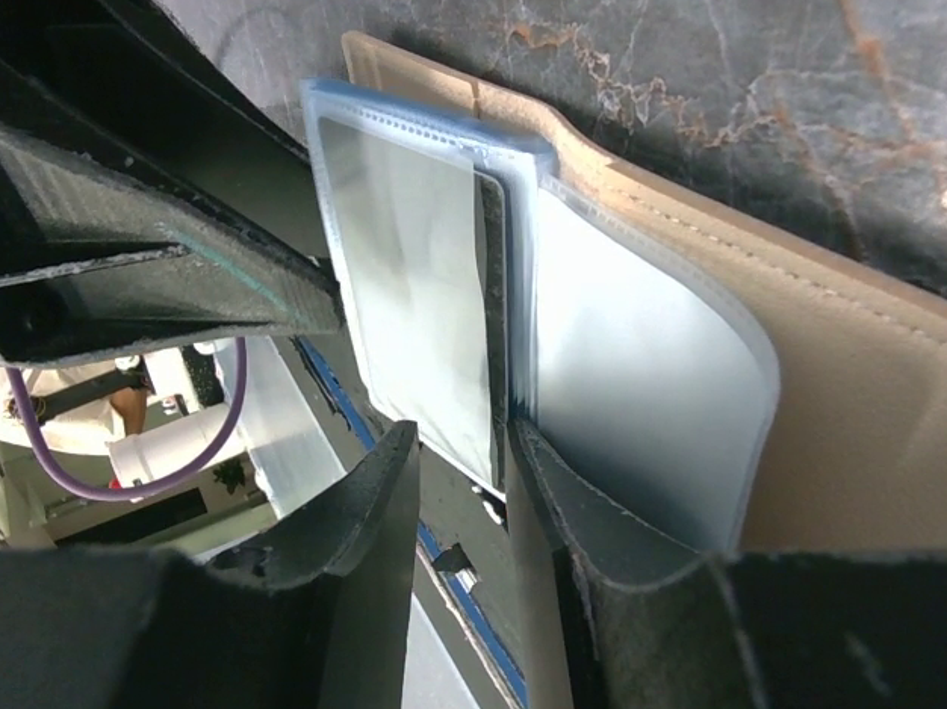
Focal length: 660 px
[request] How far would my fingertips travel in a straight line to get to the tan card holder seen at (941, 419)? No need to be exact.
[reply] 98 millimeters.
